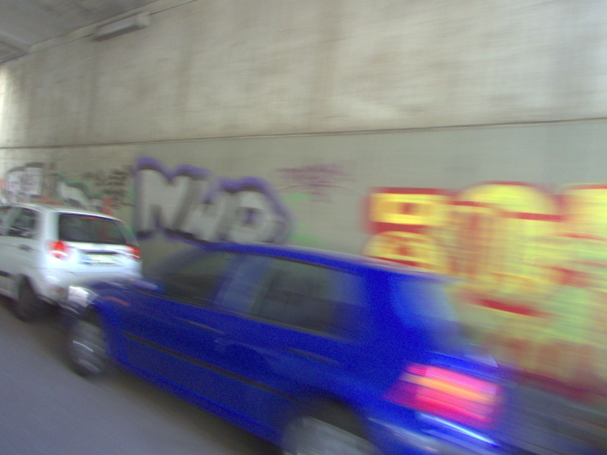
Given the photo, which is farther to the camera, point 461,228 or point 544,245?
point 461,228

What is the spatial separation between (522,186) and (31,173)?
1028cm

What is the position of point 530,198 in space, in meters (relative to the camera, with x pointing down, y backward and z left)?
(-0.27, -3.67, -2.20)

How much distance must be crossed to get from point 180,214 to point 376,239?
339 centimetres

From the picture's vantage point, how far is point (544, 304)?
352cm

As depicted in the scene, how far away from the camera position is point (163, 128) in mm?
6590

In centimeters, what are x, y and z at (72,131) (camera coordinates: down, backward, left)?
(-204, -819, 508)

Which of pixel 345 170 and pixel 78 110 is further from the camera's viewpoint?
pixel 78 110

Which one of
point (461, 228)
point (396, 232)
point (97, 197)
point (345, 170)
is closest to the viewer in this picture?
point (461, 228)

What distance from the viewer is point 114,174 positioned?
7242 millimetres

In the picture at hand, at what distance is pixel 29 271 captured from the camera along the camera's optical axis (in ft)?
15.3

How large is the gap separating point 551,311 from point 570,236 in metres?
0.69

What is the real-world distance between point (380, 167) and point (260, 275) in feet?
7.48

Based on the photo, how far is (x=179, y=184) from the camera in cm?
626

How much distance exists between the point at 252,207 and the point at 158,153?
2.42 metres

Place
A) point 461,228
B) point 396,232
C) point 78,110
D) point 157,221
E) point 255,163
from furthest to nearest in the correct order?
point 78,110
point 157,221
point 255,163
point 396,232
point 461,228

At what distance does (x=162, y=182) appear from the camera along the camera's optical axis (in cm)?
651

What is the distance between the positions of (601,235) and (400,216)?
180 centimetres

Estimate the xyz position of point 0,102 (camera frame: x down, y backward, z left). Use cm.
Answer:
(-334, -1029, 838)

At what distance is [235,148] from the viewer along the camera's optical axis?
5.66 meters

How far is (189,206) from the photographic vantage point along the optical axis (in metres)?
6.06

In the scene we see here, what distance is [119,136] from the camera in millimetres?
7244

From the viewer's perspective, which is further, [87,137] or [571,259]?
[87,137]
